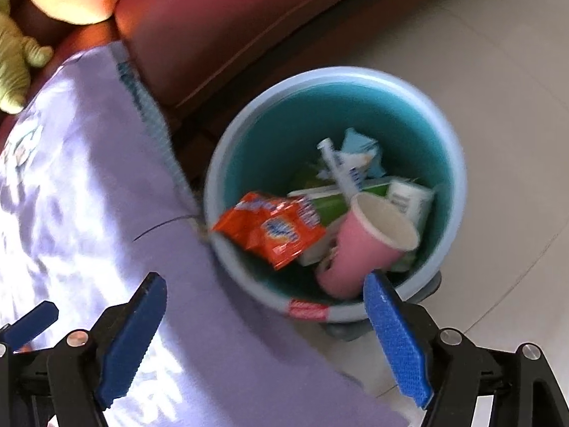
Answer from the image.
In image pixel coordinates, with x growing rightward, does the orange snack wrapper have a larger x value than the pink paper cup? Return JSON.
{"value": "no"}
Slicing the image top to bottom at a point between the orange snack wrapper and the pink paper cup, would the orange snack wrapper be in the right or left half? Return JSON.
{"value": "left"}
